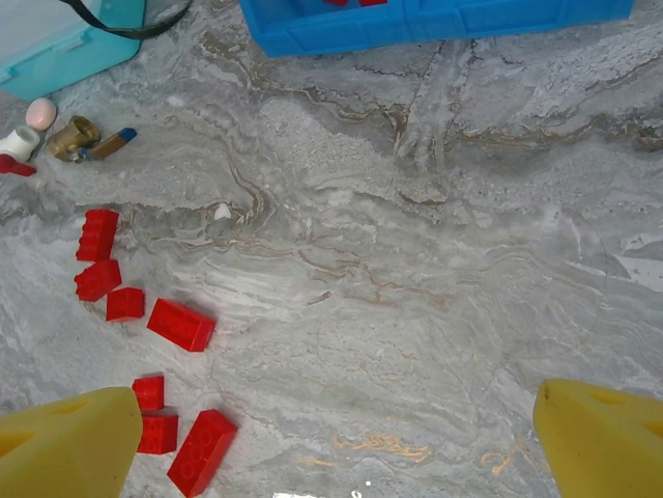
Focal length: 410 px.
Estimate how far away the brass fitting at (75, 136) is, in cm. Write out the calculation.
Real size ≈ 6.3 cm
Opposite edges: (55, 155), (91, 123)
Size in the image = √((91 - 55)² + (155 - 123)²) = 48 px
Distance from the camera = focal length × real size / size in the image = 410 × 6.3 / 48 = 53.8 cm
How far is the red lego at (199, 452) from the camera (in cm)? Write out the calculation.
Real size ≈ 3.6 cm
Opposite edges: (183, 444), (220, 464)
Size in the image = √((220 - 183)² + (464 - 444)²) = 42 px
Distance from the camera = focal length × real size / size in the image = 410 × 3.6 / 42 = 35.1 cm
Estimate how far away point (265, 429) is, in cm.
34.5
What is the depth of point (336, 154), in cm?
38.0
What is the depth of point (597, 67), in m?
0.302
